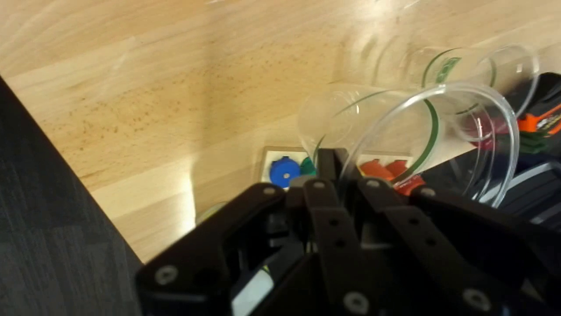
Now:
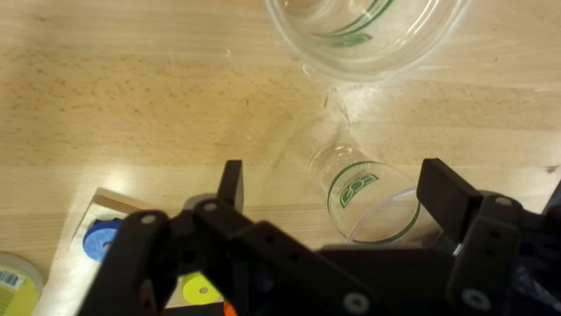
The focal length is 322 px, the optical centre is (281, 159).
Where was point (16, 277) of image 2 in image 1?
hidden
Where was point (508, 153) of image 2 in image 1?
[557, 0]
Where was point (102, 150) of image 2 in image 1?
[262, 115]
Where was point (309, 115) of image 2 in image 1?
[388, 35]
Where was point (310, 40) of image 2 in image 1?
out of view
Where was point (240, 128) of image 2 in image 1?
[343, 65]
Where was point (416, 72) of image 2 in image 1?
out of view
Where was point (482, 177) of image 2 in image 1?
[540, 30]
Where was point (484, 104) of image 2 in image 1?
out of view
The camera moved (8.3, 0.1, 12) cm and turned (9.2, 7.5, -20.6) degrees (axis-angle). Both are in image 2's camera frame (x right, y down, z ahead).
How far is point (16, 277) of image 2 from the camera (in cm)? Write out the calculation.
In image 1: hidden, so can't triangulate
Estimated depth ≈ 26.4 cm
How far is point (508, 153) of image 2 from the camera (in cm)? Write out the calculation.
In image 1: (557, 0)
Lens distortion: small
Without the rotation = (557, 0) rotated by (-9.2, -7.5, 20.6) degrees = (507, 155)
Parallax in y = 155 - 153 = 2 px, too small to triangulate
Estimated depth ≈ 37.3 cm
